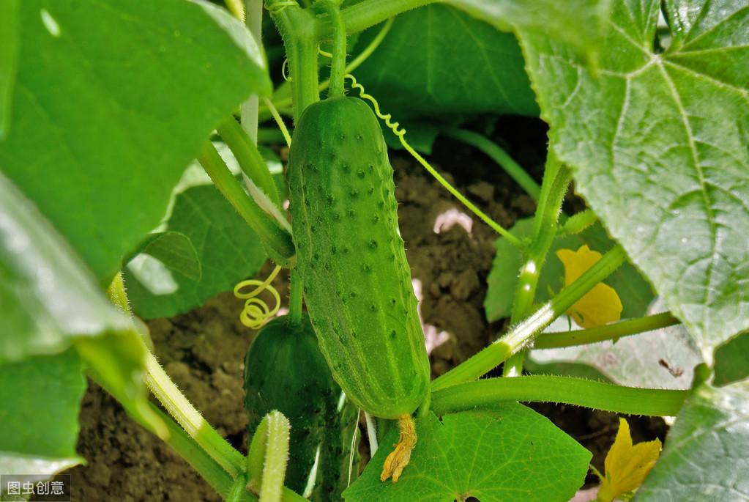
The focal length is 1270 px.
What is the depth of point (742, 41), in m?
0.408
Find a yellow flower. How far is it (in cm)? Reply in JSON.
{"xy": [594, 298], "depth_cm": 53.1}
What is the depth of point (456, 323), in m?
0.615
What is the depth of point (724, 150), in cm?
39.5
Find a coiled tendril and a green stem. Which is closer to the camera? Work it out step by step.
Coiled tendril: at (426, 165), depth ≈ 51.2 cm
Green stem: at (559, 396), depth ≈ 42.7 cm
Compare the depths: 42.7 < 51.2
Answer: green stem
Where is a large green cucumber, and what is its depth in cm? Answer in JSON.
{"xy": [356, 257], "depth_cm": 41.3}
